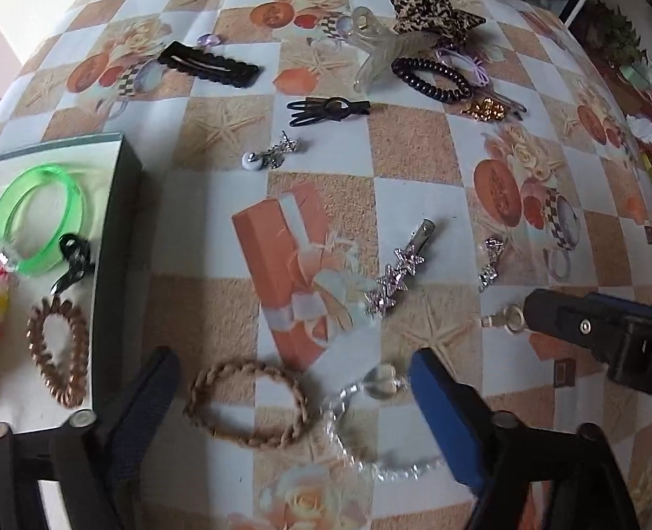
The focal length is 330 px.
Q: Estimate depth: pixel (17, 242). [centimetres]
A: It's roughly 14.8 centimetres from the lens.
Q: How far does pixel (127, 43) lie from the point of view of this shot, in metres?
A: I'd estimate 0.213 metres.
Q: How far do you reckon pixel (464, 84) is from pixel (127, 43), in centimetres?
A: Approximately 29.3 centimetres.
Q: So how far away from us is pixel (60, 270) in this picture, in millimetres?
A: The camera is 150 millimetres from pixel (60, 270).
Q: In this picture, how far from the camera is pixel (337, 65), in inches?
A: The camera is 8.9 inches from pixel (337, 65).
